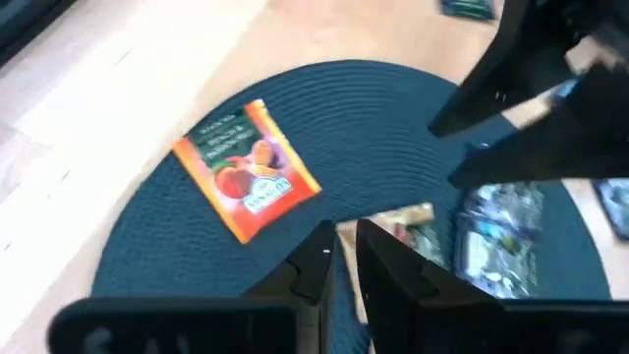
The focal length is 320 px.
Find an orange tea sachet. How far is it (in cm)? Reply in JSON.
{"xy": [237, 155], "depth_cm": 21.3}
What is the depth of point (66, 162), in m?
0.184
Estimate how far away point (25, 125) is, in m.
0.184
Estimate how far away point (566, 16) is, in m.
0.142
